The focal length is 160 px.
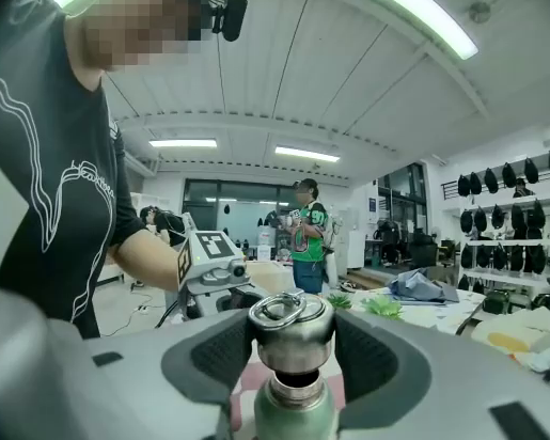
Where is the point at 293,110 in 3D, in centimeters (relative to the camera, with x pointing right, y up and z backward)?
(23.3, 160.3, -211.3)

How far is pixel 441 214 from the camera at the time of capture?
14.172ft

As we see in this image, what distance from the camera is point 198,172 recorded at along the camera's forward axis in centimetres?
410.0

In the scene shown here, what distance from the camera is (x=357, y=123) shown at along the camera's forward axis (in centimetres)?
217.6

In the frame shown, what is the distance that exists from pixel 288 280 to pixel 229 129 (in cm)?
267.8

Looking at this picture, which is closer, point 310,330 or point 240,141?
point 310,330

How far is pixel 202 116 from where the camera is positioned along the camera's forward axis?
219.6 cm

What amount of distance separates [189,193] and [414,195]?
737.6 centimetres

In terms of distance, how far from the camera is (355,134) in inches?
96.40

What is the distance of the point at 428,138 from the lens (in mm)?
1973

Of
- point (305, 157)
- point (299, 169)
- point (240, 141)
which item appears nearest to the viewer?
point (240, 141)

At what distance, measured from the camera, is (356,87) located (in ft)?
4.994

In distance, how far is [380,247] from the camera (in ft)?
14.534

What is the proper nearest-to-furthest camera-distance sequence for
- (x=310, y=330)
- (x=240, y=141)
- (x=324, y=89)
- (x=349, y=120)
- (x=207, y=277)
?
1. (x=310, y=330)
2. (x=207, y=277)
3. (x=324, y=89)
4. (x=349, y=120)
5. (x=240, y=141)

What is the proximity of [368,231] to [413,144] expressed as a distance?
9.568 ft

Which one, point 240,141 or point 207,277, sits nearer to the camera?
point 207,277

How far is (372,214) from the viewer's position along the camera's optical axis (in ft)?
15.025

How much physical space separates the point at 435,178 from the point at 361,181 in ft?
12.395

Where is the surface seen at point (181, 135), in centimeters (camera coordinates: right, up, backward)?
(-179.8, 161.6, -270.9)

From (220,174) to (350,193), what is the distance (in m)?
3.797

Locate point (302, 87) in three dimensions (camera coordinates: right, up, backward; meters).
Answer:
(0.303, 1.658, -1.680)

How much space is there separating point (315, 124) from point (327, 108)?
0.388 meters
